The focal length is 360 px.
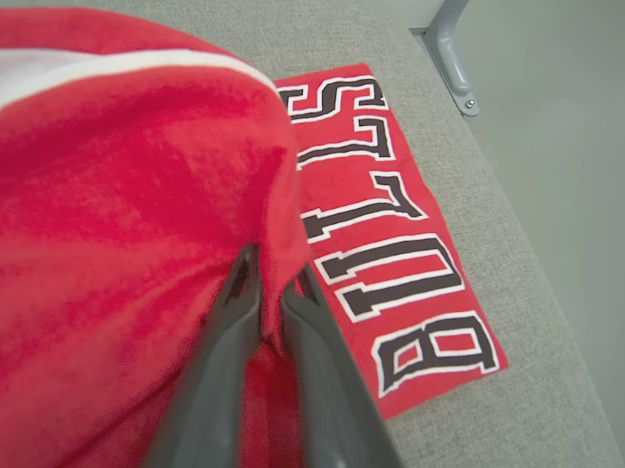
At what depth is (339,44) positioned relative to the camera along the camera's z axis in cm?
23.0

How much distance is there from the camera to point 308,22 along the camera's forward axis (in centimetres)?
23.2

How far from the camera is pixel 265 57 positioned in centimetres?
20.5

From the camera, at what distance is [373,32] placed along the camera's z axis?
0.244 metres

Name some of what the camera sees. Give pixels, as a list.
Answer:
- grey metal leg (448, 46)

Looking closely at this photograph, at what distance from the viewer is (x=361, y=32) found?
0.791ft
